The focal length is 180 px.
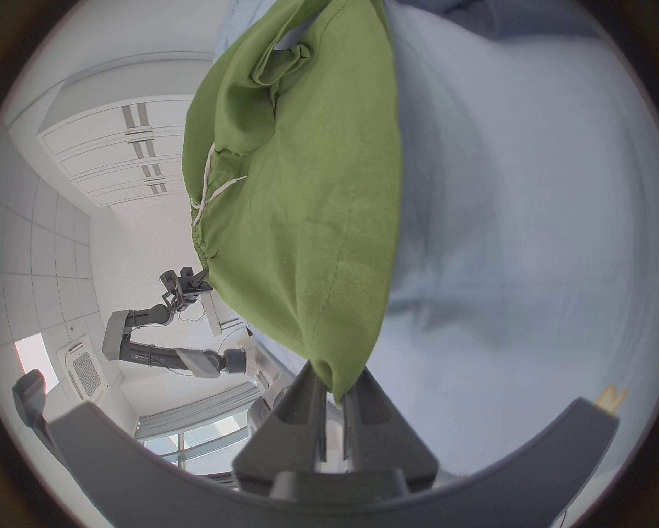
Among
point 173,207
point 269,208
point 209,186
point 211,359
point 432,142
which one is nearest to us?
point 432,142

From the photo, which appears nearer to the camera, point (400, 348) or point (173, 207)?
point (400, 348)

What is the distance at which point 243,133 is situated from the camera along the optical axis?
157 millimetres

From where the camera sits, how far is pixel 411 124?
6.7 centimetres

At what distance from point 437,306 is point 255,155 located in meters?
0.247

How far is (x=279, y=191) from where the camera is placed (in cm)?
15.6

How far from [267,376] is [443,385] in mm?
433

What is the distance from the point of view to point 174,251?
7.465 ft

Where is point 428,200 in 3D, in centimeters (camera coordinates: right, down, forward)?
(4.6, -2.9, 7.3)

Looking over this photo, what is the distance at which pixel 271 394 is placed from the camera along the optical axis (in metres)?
0.288

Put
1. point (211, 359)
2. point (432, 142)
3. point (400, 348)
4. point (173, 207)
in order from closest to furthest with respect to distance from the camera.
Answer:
1. point (432, 142)
2. point (400, 348)
3. point (211, 359)
4. point (173, 207)

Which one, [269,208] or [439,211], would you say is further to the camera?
[269,208]

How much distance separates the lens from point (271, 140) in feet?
0.550

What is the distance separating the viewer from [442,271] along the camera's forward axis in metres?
0.074

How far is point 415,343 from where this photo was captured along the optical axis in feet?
0.304

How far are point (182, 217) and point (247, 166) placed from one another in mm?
2744

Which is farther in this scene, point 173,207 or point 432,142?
point 173,207

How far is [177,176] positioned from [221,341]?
2.764m

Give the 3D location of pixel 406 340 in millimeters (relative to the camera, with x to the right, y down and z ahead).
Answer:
(48, 46, 97)

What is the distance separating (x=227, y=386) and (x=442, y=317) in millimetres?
3983

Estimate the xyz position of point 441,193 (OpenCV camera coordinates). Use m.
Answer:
(0.050, -0.031, 0.067)

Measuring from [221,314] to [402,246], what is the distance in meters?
3.635

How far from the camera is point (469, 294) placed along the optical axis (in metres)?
0.065
